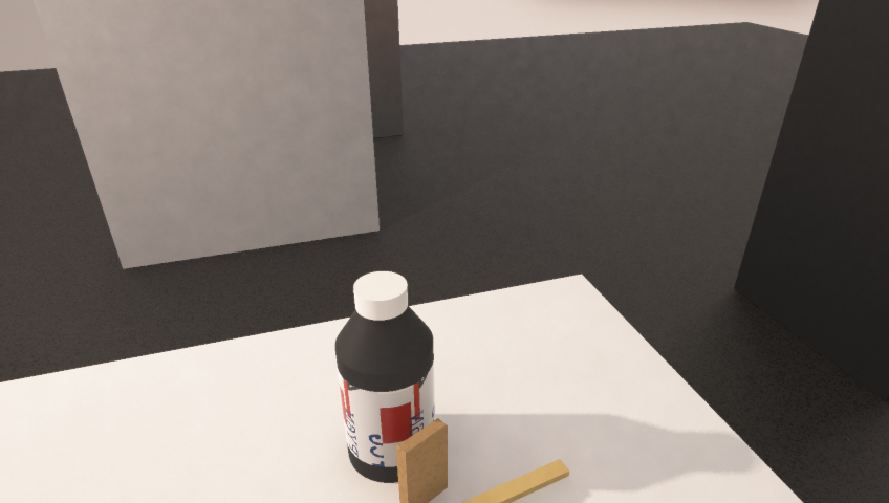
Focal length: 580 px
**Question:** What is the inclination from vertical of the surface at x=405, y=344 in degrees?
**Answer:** 32

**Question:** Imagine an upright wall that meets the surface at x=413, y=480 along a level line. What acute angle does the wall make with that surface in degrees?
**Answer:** 0

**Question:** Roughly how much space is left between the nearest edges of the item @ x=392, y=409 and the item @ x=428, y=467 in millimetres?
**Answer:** 12

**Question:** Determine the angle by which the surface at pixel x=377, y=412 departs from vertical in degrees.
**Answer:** 0

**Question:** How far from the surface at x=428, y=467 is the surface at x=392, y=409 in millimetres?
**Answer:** 41

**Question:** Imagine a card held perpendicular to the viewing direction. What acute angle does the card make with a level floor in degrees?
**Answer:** 60

